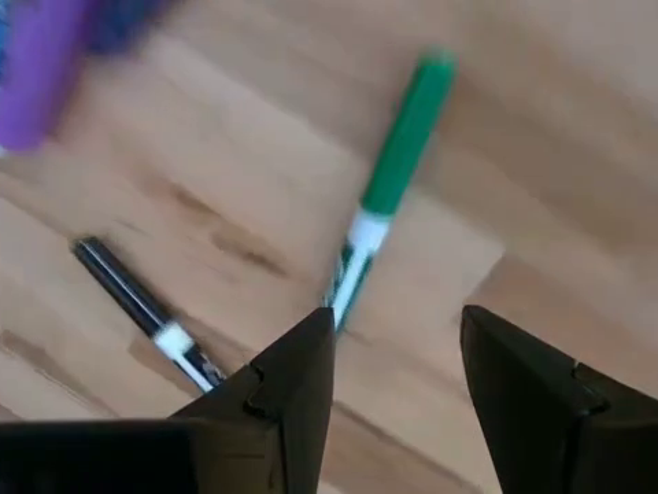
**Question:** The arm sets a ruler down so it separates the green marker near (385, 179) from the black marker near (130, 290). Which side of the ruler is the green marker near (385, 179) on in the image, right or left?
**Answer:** Right

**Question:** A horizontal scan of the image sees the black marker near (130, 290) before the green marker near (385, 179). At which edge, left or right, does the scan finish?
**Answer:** Right

